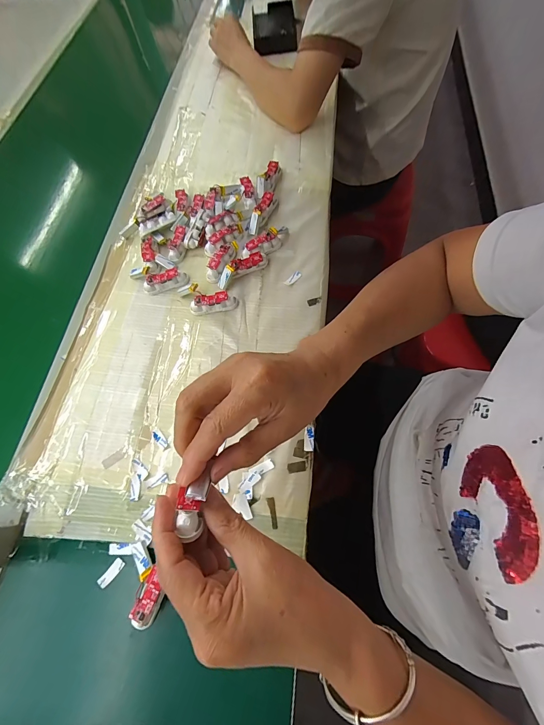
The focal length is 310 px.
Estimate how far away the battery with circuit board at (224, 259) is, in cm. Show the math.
Endpoints: (235, 241), (207, 280)
Physical size ~ 6.7 cm
Size in pixels = sqrt((235 - 207)**2 + (280 - 241)**2) = 48 px
Distance from the camera = focal length * physical size / size in pixels = 310 * 6.7 / 48 = 43.3 cm
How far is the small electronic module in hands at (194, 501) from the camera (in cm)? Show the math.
Endpoints: (208, 462), (196, 540)
Physical size ~ 5.2 cm
Size in pixels = sqrt((208 - 196)**2 + (540 - 462)**2) = 79 px
Distance from the camera = focal length * physical size / size in pixels = 310 * 5.2 / 79 = 20.4 cm
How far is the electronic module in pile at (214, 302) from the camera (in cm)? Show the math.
Endpoints: (189, 307), (238, 300)
Physical size ~ 6.5 cm
Size in pixels = sqrt((238 - 189)**2 + (307 - 300)**2) = 49 px
Distance from the camera = focal length * physical size / size in pixels = 310 * 6.5 / 49 = 41.1 cm
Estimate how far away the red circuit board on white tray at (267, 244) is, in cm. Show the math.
Endpoints: (242, 257), (288, 229)
Physical size ~ 7.6 cm
Size in pixels = sqrt((288 - 242)**2 + (257 - 229)**2) = 54 px
Distance from the camera = focal length * physical size / size in pixels = 310 * 7.6 / 54 = 43.6 cm
